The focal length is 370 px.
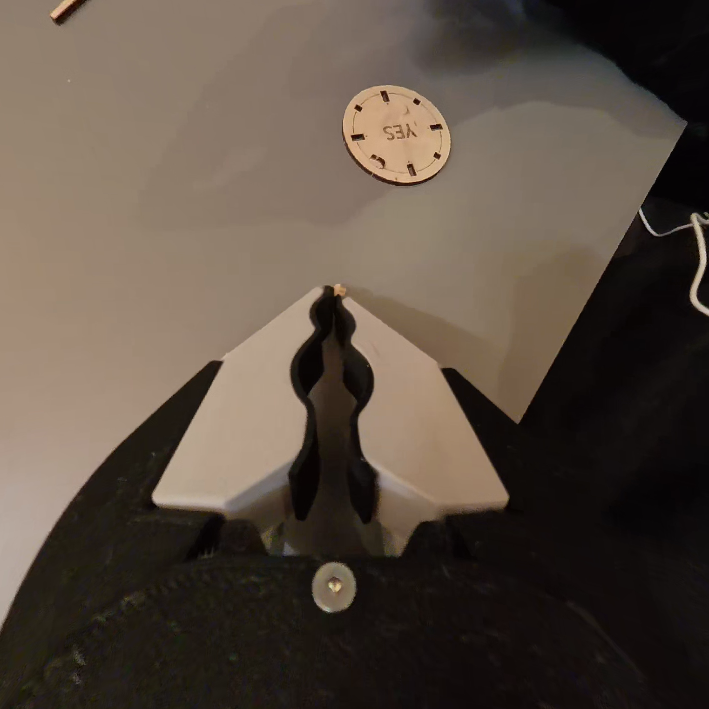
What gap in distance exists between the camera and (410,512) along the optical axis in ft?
0.231

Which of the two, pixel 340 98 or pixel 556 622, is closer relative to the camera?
pixel 556 622

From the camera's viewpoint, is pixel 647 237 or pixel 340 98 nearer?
pixel 340 98

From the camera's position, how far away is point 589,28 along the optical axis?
0.209 meters

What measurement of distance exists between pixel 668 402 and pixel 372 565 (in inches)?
6.26

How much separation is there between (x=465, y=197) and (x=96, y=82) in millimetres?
169

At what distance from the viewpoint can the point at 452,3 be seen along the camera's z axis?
196 mm

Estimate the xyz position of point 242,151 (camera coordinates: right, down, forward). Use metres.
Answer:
(-0.049, -0.089, 0.156)

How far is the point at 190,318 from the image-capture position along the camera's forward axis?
0.140 metres

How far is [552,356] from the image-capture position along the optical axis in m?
0.171

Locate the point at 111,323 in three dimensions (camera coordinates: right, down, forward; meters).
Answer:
(-0.090, -0.012, 0.134)

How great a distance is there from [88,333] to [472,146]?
7.44 inches

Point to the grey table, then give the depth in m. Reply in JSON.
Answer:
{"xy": [136, 271], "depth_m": 0.138}

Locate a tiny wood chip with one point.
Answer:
(339,289)

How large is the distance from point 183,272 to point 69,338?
0.046 meters

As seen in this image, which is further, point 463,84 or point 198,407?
point 463,84

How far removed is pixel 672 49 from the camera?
195 millimetres

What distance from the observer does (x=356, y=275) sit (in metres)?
0.158

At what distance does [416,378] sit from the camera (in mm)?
93
